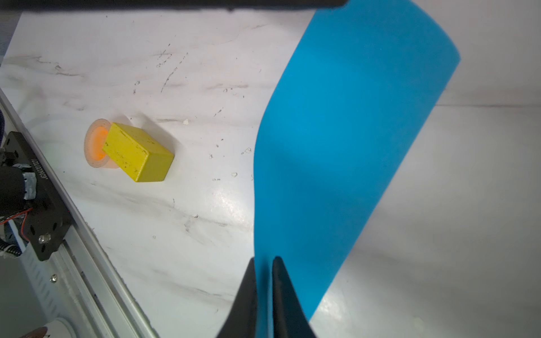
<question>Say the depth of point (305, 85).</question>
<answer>~15.0 centimeters.</answer>
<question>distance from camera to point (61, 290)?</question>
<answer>~23.3 centimeters.</answer>
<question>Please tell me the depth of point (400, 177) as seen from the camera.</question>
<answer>~12.7 centimeters.</answer>
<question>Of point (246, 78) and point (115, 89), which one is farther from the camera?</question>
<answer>Point (115, 89).</answer>
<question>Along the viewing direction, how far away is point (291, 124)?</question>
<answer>~15.1 centimeters.</answer>
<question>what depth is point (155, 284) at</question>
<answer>~18.9 centimeters.</answer>
